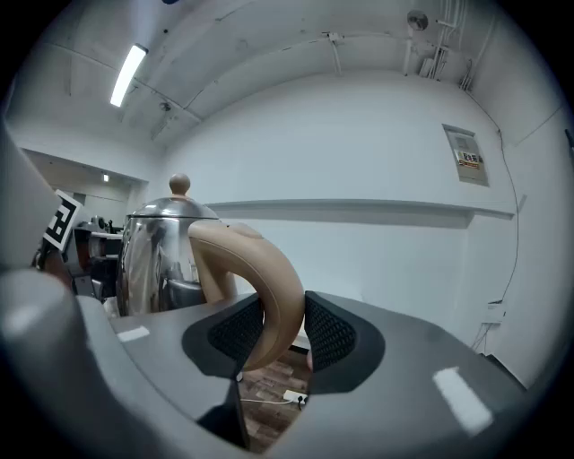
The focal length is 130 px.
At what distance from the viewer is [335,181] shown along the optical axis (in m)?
0.867

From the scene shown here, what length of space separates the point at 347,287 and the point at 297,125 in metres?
1.387

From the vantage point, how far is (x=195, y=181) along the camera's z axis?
1459 mm

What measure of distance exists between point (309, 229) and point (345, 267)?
409 mm

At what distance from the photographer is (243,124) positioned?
1220 millimetres

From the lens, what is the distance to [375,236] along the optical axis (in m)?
0.885

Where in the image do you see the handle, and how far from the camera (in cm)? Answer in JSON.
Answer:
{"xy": [269, 287], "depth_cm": 9.1}

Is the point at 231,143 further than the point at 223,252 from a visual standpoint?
Yes

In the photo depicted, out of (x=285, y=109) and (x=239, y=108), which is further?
(x=239, y=108)

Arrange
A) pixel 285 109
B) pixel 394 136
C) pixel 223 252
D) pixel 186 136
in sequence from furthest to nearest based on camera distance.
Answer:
1. pixel 186 136
2. pixel 285 109
3. pixel 394 136
4. pixel 223 252

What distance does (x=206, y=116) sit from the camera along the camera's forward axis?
1.506 metres

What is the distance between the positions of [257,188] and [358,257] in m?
0.962

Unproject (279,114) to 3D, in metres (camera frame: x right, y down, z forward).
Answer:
(-0.084, -1.084, 1.065)

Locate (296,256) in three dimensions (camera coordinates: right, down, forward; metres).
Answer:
(0.068, 0.240, 1.110)

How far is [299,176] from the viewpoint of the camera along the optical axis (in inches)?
38.05

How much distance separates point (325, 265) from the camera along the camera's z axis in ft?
3.333

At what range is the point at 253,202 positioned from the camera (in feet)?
3.801

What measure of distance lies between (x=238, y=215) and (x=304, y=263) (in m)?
0.837
